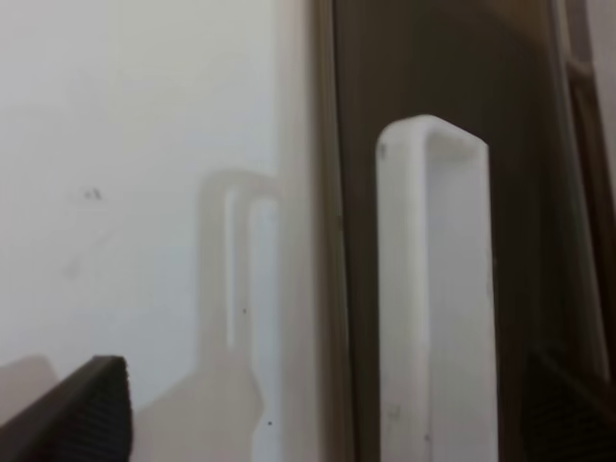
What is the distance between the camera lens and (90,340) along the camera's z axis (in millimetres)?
116

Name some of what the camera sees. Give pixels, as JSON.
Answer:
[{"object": "bottom handle", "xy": [433, 290]}]

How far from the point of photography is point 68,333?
0.11 meters
